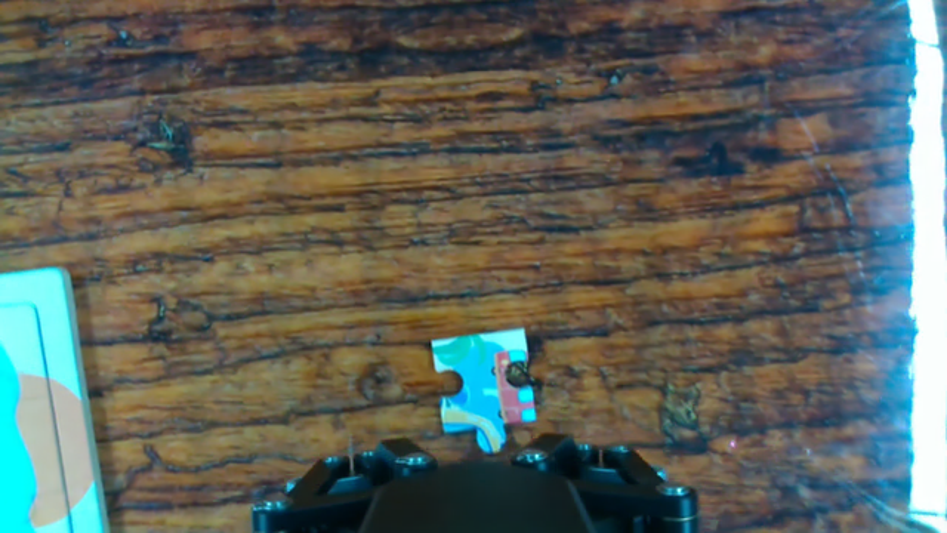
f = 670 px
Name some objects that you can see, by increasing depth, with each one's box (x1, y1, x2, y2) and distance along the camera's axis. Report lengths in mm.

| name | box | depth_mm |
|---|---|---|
| blue jigsaw puzzle piece | [0, 345, 37, 533] | 288 |
| turquoise puzzle board | [0, 268, 108, 533] | 288 |
| blue jigsaw puzzle piece | [432, 329, 536, 453] | 294 |

